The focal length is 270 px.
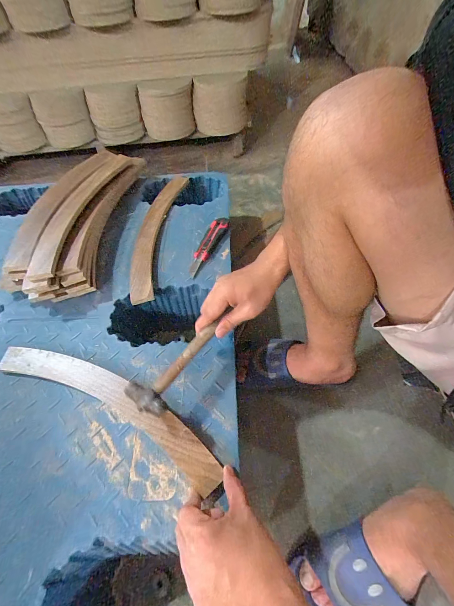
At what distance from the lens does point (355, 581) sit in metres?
0.38

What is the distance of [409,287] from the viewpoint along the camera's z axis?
11.31 inches

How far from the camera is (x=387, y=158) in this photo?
0.20 metres

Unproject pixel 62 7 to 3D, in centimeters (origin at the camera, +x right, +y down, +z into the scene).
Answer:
(-47.2, -84.8, 77.5)

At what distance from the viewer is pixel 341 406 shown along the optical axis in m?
0.56

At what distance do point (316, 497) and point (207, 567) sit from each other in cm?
28.7

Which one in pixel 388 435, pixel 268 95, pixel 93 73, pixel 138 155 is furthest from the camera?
pixel 138 155

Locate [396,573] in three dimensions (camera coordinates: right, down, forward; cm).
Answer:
(23.4, 37.4, 37.3)

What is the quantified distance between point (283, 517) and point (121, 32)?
124.7 cm

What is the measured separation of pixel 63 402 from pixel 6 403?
0.10 metres

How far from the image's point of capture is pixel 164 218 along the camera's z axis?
2.271 feet

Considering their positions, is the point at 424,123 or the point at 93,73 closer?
the point at 424,123

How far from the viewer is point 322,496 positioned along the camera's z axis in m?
0.48

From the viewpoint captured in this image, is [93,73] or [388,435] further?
[93,73]

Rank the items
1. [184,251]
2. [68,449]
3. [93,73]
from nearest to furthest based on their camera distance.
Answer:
[68,449] < [184,251] < [93,73]

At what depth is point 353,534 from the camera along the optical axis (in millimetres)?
414

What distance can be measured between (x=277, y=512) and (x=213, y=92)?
1189mm

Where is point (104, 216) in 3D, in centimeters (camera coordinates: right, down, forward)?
(-30.4, -21.4, 67.0)

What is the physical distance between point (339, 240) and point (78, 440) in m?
0.47

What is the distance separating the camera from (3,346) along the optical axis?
520mm

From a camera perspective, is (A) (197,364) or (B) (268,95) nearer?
(A) (197,364)

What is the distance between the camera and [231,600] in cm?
25.5

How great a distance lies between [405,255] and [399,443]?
0.44m
